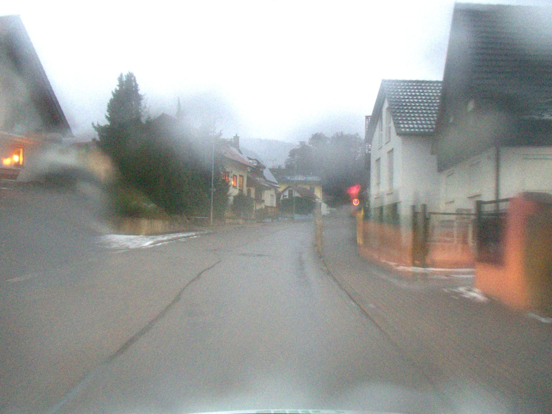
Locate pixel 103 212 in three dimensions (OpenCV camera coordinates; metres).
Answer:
(-8.32, 0.24, 26.78)

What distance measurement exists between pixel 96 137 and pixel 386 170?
60.0ft

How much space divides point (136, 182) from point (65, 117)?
1180 cm

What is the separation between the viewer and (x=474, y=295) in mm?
9399

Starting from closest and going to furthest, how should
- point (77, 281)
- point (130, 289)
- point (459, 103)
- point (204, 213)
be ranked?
point (130, 289) < point (77, 281) < point (459, 103) < point (204, 213)

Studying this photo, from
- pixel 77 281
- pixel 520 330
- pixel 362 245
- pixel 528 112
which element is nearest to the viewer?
pixel 520 330

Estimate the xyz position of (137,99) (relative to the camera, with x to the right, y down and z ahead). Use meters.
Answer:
(-9.06, -6.75, 36.46)

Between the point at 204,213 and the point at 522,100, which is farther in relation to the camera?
the point at 204,213

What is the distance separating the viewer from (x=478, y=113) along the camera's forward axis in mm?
19505

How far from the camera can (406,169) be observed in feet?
92.0

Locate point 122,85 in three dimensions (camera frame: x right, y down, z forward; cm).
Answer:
(-1059, -800, 3834)

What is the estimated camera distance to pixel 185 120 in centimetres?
4378

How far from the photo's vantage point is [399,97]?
3021cm

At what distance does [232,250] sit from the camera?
20.3 meters

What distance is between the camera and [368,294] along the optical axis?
10130 mm

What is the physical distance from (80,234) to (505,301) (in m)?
16.2

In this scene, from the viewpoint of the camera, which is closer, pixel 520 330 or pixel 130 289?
pixel 520 330

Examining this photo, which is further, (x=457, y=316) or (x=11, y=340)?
(x=457, y=316)

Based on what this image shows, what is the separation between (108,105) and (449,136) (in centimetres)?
2362

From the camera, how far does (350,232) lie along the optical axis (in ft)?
186

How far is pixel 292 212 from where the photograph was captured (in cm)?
7463

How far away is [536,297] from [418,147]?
814 inches

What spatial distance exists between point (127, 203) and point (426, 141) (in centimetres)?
1514
